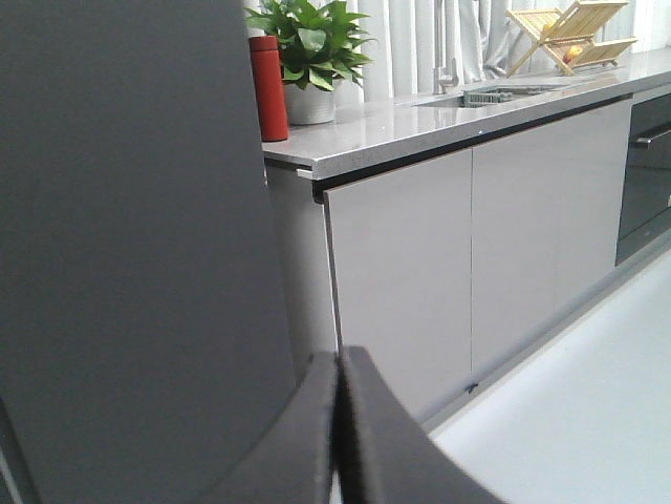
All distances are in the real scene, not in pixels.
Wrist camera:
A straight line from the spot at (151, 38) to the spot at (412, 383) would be one thousand five millimetres long.
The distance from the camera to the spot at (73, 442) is seven hundred four millimetres.
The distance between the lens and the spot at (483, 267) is one thousand four hundred seventy millimetres.
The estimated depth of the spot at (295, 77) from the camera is one thousand three hundred forty-four millimetres.
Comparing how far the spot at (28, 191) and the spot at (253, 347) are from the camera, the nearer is the spot at (28, 191).
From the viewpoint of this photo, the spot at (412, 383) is one thousand three hundred twenty-five millimetres away.
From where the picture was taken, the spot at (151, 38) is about six hundred seventy millimetres away.
